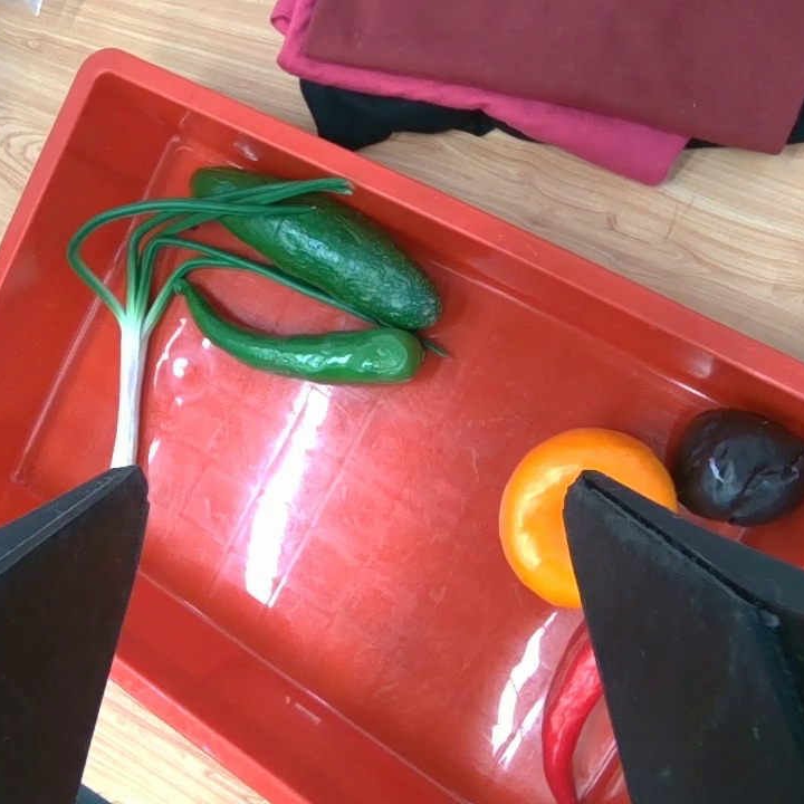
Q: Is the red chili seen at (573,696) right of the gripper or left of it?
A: It's right for the red chili seen at (573,696).
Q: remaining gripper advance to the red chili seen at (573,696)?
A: The red chili seen at (573,696) is 3 cm ahead.
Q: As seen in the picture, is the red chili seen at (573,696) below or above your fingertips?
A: The red chili seen at (573,696) appears below the fingertips in the picture.
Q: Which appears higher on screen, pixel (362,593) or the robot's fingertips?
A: The robot's fingertips are higher in the picture.
